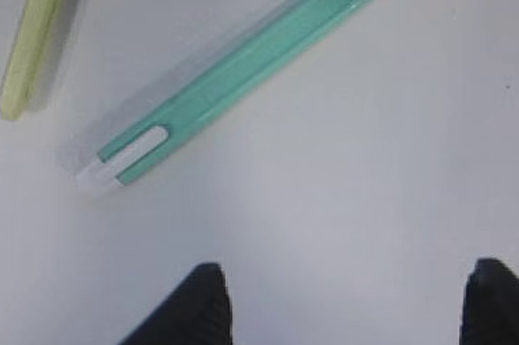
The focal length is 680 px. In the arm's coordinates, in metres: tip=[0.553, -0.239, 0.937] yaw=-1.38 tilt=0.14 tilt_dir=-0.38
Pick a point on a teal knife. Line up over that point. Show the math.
Teal knife: at (228, 81)
Spot straight below the gripper: (307, 89)
Error right in the image ≈ -0.028 m
Error up in the image ≈ 0.005 m
Image right, in the arm's axes = (cos(yaw), sin(yaw)) = (cos(-1.38), sin(-1.38)) = (0.190, -0.982)
Image up, in the arm's axes = (-sin(yaw), cos(yaw)) = (0.982, 0.190)
Move = error right × image right + error up × image up = -0.028 × (0.190, -0.982) + 0.005 × (0.982, 0.190) = (0.000, 0.028) m
Goal = tip + move = (0.553, -0.239) + (0.000, 0.028) = (0.553, -0.211) m
Length of the move = √(0.000² + 0.028²) = 0.028 m
Lined up to begin with (within 0.02 m)? 0.028 ≥ 0.02, so no
